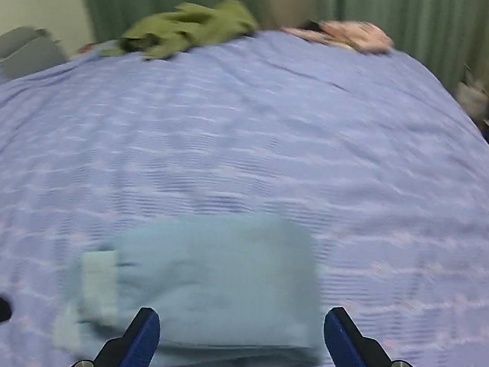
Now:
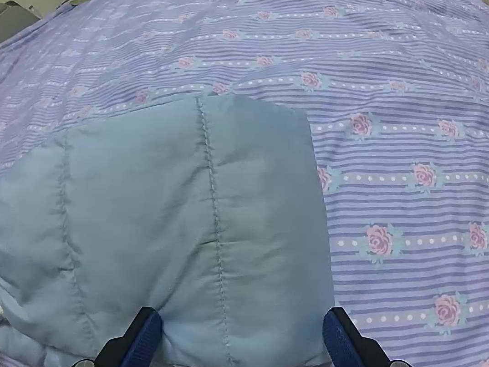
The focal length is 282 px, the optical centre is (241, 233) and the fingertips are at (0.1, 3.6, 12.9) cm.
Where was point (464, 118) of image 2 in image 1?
[413, 228]
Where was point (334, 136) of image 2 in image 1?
[325, 243]
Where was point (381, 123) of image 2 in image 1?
[356, 235]
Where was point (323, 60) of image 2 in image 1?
[323, 185]
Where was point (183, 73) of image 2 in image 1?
[225, 180]
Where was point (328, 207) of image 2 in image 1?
[319, 287]
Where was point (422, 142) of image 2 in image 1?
[381, 247]
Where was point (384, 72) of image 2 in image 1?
[363, 196]
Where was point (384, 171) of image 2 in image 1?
[354, 266]
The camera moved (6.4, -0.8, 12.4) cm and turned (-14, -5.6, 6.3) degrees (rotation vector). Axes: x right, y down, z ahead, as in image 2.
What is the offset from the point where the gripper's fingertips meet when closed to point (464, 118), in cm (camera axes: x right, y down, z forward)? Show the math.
Same point in image 1: (413, 228)
Lens distortion: too large to triangulate
Estimated depth: about 18.0 cm
Right of the camera: about 20.3 cm
Down from the camera: about -10.4 cm
From the fingertips = (right, down, depth) - fingertips = (20.3, -10.4, 18.0) - (0.1, 3.6, 12.9) = (20.2, -14.0, 5.1) cm
Between the fingers? no
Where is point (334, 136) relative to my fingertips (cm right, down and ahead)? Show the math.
Same point in image 1: (325, 243)
Lens distortion: too large to triangulate
Estimated depth: about 19.9 cm
Right of the camera: about 7.1 cm
Down from the camera: about -7.4 cm
From the fingertips = (right, down, depth) - fingertips = (7.1, -7.4, 19.9) - (0.1, 3.6, 12.9) = (7.0, -11.0, 7.0) cm
Between the fingers? no
